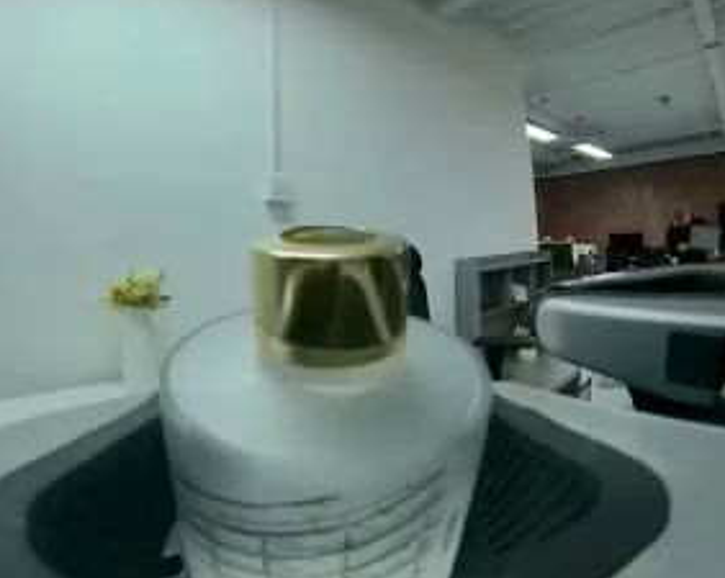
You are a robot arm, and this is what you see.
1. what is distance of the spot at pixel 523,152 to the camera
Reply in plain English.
Roughly 8 ft.
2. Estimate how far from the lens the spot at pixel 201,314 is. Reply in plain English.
The spot at pixel 201,314 sits about 4 ft away.
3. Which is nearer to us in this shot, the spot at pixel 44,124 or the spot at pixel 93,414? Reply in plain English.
The spot at pixel 93,414 is closest.
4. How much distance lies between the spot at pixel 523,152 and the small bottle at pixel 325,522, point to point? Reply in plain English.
Straight line: 9 ft.
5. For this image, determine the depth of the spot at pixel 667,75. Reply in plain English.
Roughly 10 ft from the viewpoint.
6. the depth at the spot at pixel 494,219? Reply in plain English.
That's 7 ft.
